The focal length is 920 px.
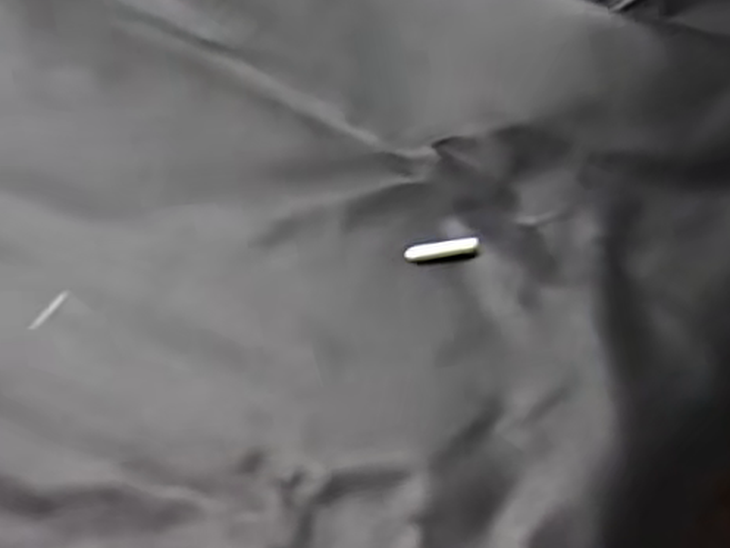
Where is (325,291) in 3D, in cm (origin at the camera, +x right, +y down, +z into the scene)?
(-2.4, 1.1, 58.6)

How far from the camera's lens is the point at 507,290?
57.6 centimetres

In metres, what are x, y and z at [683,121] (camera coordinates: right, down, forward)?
(0.220, -0.106, 0.616)

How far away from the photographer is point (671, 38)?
0.65 metres

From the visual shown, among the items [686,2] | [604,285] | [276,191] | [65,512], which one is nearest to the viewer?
[65,512]

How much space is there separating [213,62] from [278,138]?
0.09m

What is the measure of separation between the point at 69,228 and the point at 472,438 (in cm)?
30.3

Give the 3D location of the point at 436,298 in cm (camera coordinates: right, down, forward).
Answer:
(4.6, 1.6, 57.8)

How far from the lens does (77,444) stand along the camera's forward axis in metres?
0.54

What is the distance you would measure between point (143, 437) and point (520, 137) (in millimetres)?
315

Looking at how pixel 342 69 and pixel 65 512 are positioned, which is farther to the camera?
pixel 342 69

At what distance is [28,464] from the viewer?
1.748ft

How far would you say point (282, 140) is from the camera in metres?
0.65

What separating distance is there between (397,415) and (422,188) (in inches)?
6.49

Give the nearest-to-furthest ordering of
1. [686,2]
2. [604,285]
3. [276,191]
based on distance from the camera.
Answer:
[604,285] → [276,191] → [686,2]

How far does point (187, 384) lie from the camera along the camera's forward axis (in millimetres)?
559

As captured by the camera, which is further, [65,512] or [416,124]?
[416,124]

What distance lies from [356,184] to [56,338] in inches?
8.38

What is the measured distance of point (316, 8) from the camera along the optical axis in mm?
715

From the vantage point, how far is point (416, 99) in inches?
26.03

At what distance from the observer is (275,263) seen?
59.9 centimetres

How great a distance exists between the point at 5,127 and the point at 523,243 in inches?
14.97

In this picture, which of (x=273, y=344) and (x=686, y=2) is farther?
(x=686, y=2)
